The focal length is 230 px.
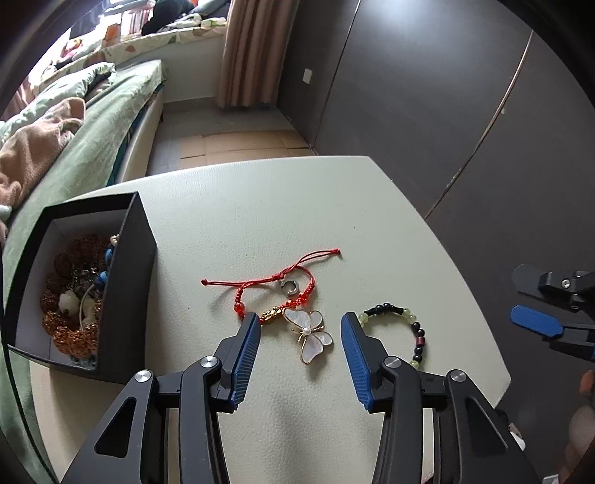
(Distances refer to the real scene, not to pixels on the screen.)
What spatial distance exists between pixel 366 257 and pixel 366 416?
0.135 meters

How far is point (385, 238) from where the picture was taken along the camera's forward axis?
0.221m

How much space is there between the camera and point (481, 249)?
1.475 ft

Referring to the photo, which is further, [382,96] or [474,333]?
[382,96]

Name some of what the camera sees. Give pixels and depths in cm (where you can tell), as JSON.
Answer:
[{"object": "cream table", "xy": [267, 208], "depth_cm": 21.2}, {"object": "black-and-green bead bracelet", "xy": [408, 327]}, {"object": "black box", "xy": [126, 298], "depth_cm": 10.3}, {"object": "red cord bracelet", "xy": [286, 277]}, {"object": "white shell butterfly brooch", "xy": [310, 337], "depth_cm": 14.9}]

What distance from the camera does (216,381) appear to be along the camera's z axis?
0.230 ft

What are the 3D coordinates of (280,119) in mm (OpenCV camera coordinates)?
(-123, -924, 1316)

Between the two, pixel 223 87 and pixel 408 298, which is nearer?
pixel 408 298

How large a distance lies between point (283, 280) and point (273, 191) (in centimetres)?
10.2

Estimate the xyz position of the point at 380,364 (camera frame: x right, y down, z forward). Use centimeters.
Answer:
(3.0, 3.9, 7.5)

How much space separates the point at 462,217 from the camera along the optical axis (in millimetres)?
489

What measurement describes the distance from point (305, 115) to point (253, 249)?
1.223m

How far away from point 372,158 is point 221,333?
81.1cm

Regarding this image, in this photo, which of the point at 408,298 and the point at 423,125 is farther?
the point at 423,125

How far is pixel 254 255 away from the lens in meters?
0.181

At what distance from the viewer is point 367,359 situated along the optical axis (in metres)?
0.078

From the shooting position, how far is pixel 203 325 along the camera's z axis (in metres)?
0.141

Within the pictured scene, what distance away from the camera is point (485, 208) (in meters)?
0.415
